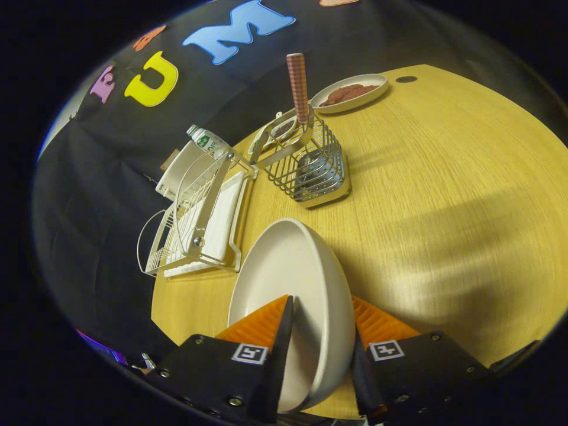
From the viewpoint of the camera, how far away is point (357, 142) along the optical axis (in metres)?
0.26

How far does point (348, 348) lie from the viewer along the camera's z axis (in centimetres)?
6.6

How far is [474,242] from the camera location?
0.10 meters

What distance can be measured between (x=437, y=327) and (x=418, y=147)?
22.5 cm

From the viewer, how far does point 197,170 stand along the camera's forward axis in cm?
56.2

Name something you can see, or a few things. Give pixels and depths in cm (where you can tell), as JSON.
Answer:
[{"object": "round wooden table", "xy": [453, 196], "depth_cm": 12.9}, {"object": "bottle", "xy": [209, 141], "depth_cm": 48.4}, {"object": "wire basket", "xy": [312, 168]}, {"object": "white dish rack", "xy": [199, 218], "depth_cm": 26.5}]

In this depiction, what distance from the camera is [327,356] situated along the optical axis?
59 millimetres

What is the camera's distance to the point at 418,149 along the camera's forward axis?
18.2 cm

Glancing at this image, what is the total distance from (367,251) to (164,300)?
609mm

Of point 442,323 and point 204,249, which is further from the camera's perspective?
point 204,249

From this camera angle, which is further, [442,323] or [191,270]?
[191,270]

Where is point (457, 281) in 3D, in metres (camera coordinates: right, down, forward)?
(0.128, 0.060, 0.093)

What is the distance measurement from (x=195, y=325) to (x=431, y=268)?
39.4 centimetres

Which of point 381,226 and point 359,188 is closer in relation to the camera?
point 381,226

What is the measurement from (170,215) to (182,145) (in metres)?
0.42

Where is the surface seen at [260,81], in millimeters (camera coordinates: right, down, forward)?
(-110, -535, 532)

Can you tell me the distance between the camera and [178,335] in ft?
1.04

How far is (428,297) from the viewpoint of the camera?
0.10 m
